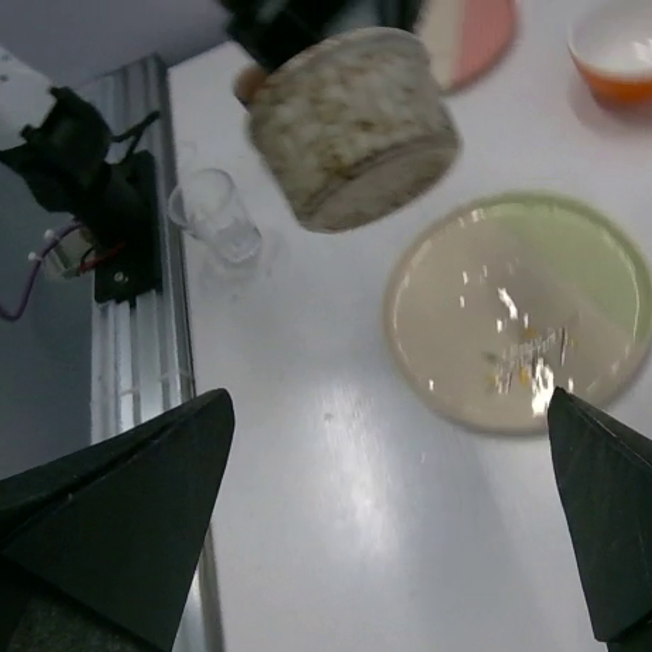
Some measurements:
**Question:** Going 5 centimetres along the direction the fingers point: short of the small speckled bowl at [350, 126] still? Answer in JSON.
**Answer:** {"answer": true}

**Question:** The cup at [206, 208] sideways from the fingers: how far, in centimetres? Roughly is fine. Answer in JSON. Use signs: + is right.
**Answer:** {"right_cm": -18}

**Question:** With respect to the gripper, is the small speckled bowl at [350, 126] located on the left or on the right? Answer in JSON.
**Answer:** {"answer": "left"}

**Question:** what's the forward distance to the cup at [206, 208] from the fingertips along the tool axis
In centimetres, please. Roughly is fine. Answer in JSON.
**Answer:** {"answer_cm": 33}

